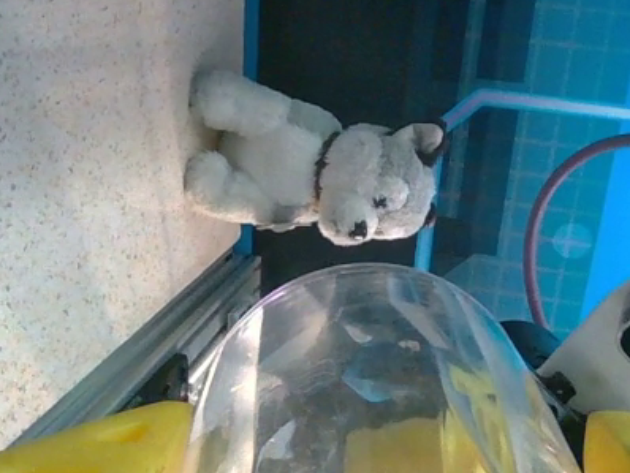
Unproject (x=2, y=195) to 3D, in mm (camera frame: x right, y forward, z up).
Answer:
(-168, 353, 23)

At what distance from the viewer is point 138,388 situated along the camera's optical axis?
539 mm

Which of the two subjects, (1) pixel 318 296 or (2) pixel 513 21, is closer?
(1) pixel 318 296

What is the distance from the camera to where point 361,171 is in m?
0.523

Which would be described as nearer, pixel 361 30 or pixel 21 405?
pixel 21 405

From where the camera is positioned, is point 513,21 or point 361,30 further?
point 361,30

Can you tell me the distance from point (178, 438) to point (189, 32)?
0.492 metres

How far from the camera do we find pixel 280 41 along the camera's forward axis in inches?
27.65

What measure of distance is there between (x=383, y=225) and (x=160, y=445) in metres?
0.473

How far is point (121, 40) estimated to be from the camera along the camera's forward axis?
436mm

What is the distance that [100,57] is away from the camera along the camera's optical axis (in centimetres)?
41.6

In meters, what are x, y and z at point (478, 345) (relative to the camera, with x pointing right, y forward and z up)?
(0.027, 0.098, -0.018)

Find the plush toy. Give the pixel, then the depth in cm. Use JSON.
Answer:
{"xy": [315, 166], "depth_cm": 54.7}

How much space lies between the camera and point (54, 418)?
0.430 meters

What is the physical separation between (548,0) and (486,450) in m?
0.645

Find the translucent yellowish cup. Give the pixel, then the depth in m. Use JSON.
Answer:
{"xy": [387, 388], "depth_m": 0.083}

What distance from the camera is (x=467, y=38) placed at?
64.8 centimetres

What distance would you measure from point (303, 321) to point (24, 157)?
31.3 cm

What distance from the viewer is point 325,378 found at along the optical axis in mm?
87
